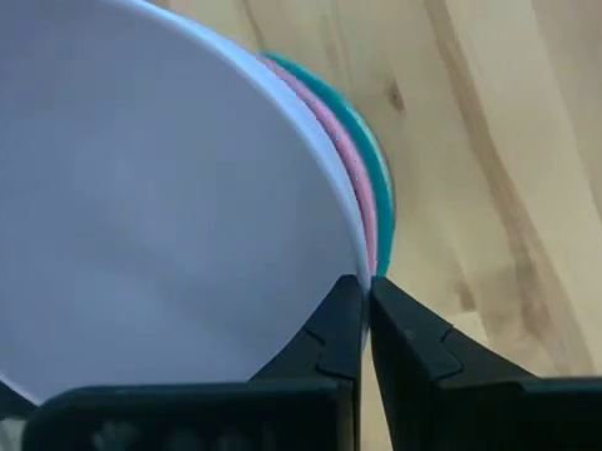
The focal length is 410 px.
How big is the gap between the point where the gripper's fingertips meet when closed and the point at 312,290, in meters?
0.022

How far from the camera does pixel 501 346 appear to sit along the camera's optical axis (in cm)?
27.5

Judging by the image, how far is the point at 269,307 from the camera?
0.432 feet

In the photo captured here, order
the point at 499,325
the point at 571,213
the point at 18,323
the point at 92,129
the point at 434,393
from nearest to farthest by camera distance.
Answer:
the point at 434,393 → the point at 92,129 → the point at 18,323 → the point at 571,213 → the point at 499,325

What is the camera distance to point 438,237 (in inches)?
10.77

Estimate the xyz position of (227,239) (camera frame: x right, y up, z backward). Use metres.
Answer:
(-0.023, -0.004, -0.130)

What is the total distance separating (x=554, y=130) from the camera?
0.237 meters

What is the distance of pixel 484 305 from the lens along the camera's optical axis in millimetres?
273

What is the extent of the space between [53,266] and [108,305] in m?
0.023

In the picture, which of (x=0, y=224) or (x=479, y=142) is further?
(x=479, y=142)

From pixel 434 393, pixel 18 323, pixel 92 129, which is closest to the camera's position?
pixel 434 393

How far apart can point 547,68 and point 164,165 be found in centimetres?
22.8

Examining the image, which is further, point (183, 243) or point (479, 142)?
point (479, 142)

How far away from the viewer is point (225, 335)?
141mm

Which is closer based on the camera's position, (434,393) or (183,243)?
(434,393)

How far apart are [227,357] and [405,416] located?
0.081 metres

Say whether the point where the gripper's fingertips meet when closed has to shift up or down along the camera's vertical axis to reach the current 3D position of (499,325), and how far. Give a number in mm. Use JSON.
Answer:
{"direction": "down", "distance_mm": 51}

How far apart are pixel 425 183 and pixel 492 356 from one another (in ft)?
0.713

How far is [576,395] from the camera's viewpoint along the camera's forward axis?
34mm

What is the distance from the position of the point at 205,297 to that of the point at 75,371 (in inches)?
2.24

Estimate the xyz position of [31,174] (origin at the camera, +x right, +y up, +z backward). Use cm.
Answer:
(-8.6, 1.6, -13.7)

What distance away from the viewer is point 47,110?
0.416 feet

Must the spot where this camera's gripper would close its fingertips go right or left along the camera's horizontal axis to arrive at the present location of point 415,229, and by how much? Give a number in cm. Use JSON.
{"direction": "right", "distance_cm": 6.0}

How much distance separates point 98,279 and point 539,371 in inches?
10.93

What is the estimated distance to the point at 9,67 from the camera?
12.1cm

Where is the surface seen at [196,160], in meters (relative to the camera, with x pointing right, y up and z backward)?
(-0.031, 0.019, -0.123)

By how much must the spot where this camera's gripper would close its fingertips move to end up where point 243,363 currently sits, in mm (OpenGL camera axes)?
(-38, -28, -31)
